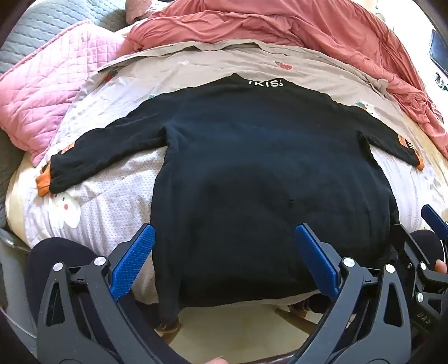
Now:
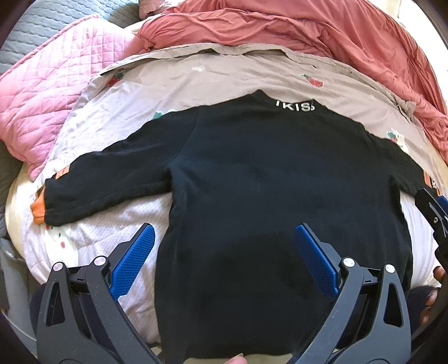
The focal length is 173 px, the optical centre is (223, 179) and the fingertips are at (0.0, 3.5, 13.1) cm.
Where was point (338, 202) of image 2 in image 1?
[308, 149]
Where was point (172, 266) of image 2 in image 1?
[167, 191]
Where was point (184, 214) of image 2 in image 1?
[176, 154]
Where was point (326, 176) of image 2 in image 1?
[294, 130]
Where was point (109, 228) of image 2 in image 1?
[112, 180]
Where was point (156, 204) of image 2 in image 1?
[153, 154]
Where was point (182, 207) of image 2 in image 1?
[175, 148]
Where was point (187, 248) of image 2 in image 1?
[180, 178]
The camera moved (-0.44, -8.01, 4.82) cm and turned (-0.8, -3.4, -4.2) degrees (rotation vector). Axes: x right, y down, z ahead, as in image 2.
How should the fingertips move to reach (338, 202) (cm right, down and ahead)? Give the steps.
Same point in image 1: (308, 149)
Lens distortion: too large to triangulate
Estimated depth ~ 20.4 cm
Right of the camera ~ 16.3 cm
Down from the camera ~ 3.3 cm
From the fingertips = (right, down, depth) - fingertips = (16.3, 3.3, 20.4) - (0.0, 3.5, 13.1) = (16.3, -0.2, 7.3) cm
Between the fingers? no
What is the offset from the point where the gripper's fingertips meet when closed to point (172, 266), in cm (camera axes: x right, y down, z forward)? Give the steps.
Same point in image 1: (167, 191)
Lens distortion: too large to triangulate
Estimated depth ~ 15.3 cm
Right of the camera ~ -5.2 cm
Down from the camera ~ 8.8 cm
From the fingertips = (right, down, depth) - fingertips = (-5.2, 8.8, 15.3) - (0.0, 3.5, 13.1) = (-5.2, 5.3, 2.2) cm
Between the fingers? no
